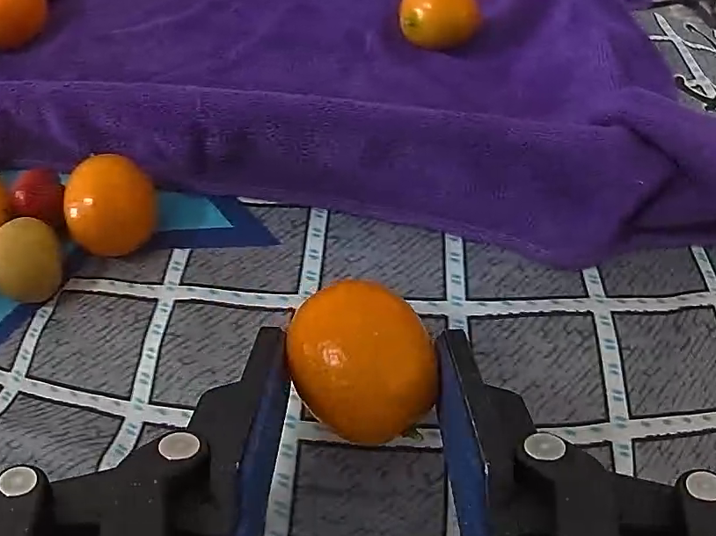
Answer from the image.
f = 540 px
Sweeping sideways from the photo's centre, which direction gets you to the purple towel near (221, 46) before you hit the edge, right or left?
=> Left.
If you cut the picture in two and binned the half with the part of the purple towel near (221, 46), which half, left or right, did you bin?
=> Left.
